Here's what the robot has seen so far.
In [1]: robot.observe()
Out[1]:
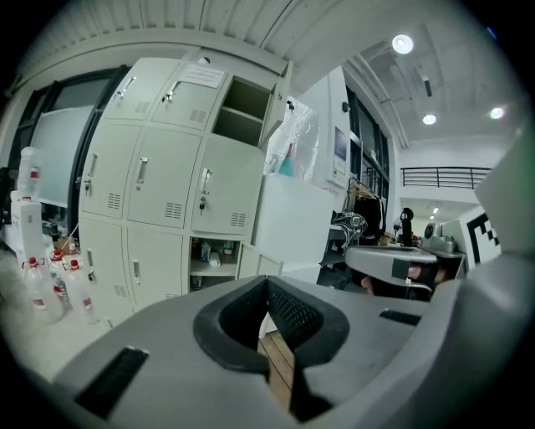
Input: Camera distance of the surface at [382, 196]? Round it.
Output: 334 cm
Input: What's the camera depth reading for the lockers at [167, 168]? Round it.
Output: 43 cm
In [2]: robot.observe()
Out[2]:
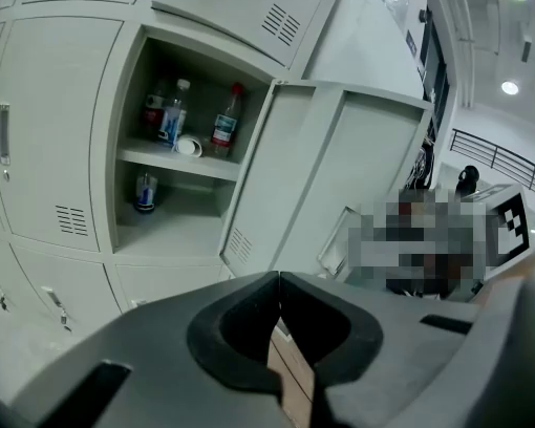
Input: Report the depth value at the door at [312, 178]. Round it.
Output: 22 cm
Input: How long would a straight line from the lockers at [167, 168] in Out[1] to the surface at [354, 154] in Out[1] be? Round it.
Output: 328 cm
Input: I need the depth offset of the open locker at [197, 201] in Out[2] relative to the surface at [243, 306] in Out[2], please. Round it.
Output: 52 cm
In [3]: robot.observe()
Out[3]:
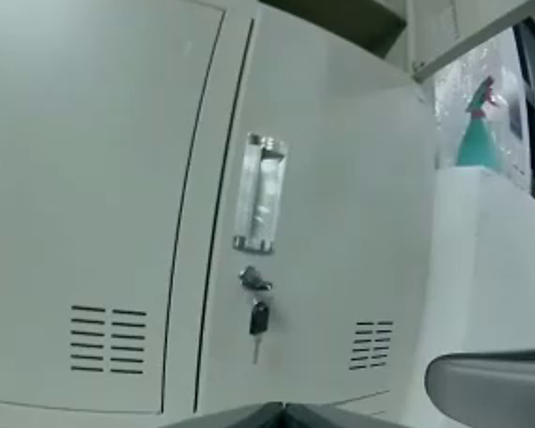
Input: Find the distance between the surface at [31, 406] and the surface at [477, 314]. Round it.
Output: 52 cm
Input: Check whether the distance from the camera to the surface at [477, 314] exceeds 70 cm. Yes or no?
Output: No
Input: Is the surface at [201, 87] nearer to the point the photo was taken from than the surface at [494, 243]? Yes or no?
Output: Yes
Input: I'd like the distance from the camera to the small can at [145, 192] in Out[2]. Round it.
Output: 38 cm
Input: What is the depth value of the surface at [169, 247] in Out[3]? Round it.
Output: 24 cm
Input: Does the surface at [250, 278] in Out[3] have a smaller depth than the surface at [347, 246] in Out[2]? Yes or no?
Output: No
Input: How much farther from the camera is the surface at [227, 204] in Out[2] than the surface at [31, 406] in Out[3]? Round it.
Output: 34 cm
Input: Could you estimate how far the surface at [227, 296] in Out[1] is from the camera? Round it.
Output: 7 cm
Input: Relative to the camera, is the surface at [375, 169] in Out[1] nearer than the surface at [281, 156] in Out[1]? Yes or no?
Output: No
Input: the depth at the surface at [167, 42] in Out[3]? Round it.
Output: 25 cm
